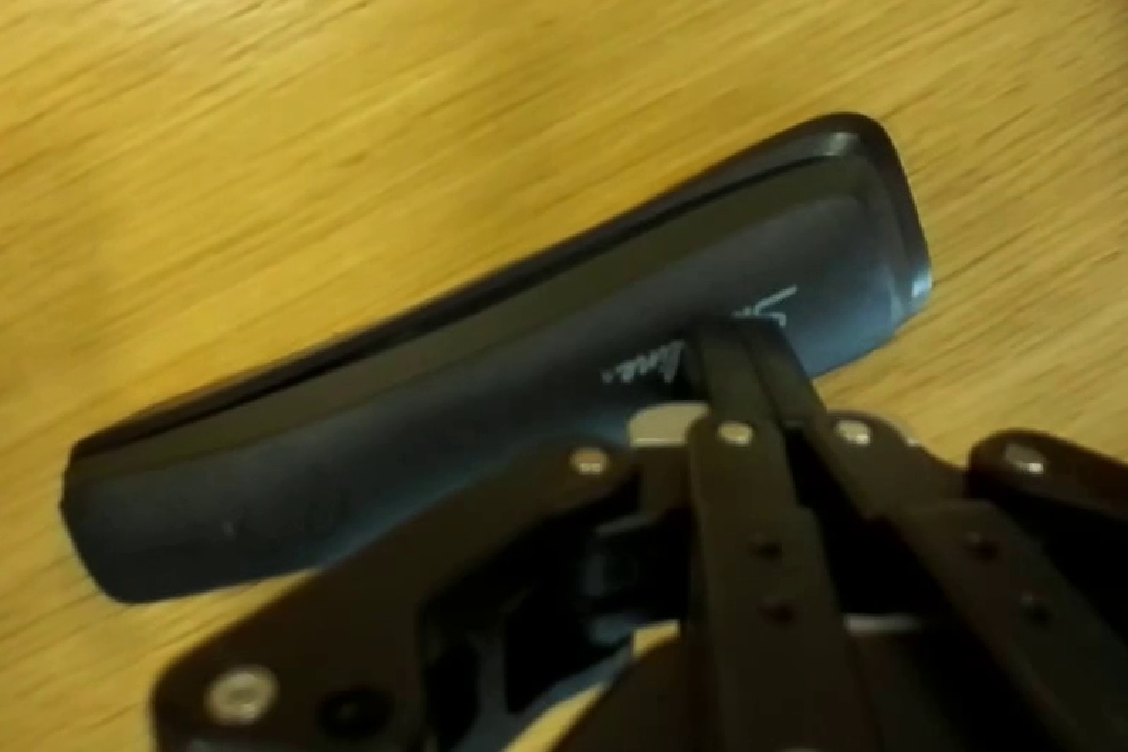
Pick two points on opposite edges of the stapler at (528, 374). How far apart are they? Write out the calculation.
Real size ≈ 15.5 cm
Edge pixels: (87, 568), (914, 205)
Apparent size = √((914 - 87)² + (568 - 205)²) = 903 px
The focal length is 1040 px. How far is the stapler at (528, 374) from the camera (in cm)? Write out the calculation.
Distance = focal length · real size / apparent size = 1040 · 15.5 / 903 = 17.9 cm
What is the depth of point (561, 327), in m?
0.168
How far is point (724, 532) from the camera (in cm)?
10.0
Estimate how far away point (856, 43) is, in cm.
20.6
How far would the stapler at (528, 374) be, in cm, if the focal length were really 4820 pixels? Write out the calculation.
Distance = focal length · real size / apparent size = 4820 · 15.5 / 903 = 82.7 cm
